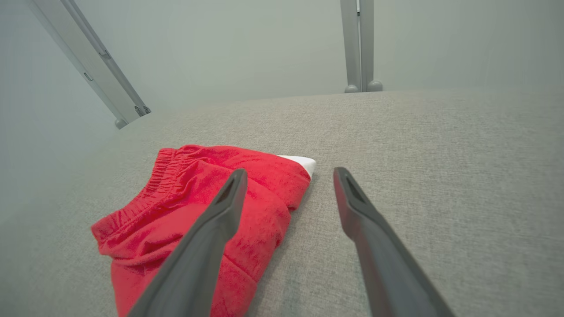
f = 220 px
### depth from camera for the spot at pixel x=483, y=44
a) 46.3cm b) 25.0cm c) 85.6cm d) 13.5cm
a

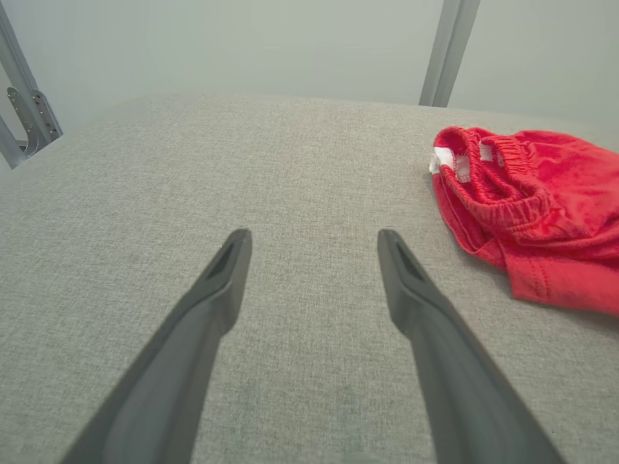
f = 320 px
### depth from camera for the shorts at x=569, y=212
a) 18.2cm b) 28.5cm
a

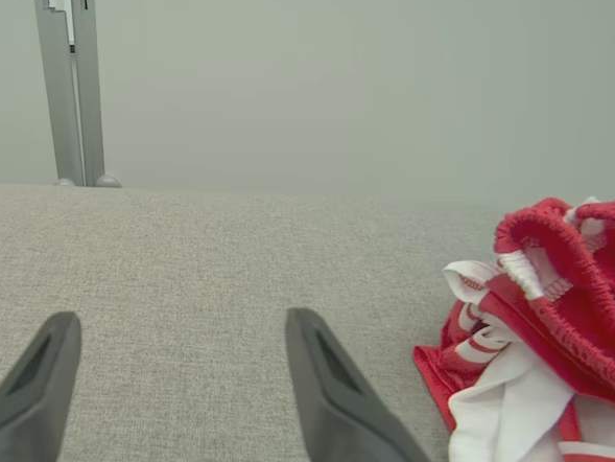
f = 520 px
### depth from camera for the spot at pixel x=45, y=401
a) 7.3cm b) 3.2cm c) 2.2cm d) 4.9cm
a

